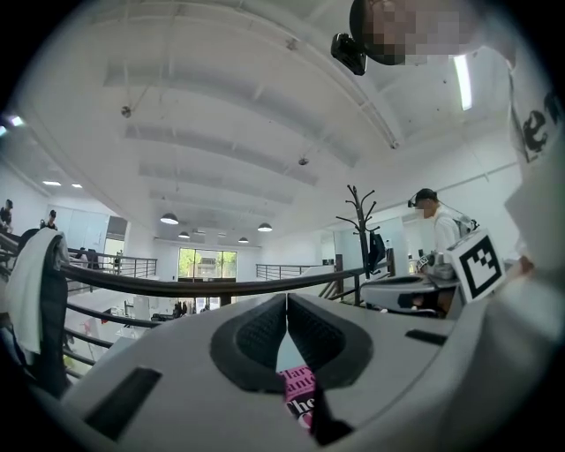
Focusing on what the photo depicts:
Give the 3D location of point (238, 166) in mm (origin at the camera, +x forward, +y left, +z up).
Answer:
(3465, 1268, 1689)

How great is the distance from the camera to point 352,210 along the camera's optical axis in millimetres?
3273

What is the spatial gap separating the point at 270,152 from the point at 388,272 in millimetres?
3790

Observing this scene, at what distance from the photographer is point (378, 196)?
2.68 metres

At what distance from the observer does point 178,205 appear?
453.9 centimetres

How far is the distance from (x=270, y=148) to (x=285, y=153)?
404mm

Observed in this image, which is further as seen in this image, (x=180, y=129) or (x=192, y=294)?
(x=180, y=129)

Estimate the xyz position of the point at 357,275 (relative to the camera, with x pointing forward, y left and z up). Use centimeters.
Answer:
(137.8, -85.3, -58.2)

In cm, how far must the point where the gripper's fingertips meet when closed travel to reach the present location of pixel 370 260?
101.8

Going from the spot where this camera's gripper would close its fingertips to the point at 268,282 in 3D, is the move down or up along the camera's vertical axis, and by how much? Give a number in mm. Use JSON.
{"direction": "down", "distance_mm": 320}

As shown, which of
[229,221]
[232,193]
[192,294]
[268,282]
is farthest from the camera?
[229,221]

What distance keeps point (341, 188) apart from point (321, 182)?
32.22 inches

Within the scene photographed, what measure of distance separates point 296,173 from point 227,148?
2.09 meters

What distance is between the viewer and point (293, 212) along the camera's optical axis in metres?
5.28

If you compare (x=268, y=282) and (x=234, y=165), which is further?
(x=234, y=165)

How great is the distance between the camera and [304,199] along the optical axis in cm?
484.9

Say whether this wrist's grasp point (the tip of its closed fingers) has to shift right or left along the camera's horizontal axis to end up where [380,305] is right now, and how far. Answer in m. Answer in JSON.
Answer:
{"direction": "right", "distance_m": 0.113}

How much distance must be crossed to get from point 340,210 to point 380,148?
6.408 feet

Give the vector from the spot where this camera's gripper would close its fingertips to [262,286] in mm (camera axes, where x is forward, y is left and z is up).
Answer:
(679, 141, -329)

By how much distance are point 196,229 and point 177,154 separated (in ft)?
12.78

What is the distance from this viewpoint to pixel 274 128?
2415 millimetres

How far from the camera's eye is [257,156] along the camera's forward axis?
331.4cm

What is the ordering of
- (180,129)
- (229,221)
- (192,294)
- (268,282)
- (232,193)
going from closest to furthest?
(192,294), (268,282), (180,129), (232,193), (229,221)

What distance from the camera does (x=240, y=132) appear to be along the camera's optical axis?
2500 mm

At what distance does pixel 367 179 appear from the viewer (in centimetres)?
292.4

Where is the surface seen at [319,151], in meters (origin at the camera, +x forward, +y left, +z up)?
(2.831, -0.833, 1.759)

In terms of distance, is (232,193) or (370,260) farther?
(232,193)
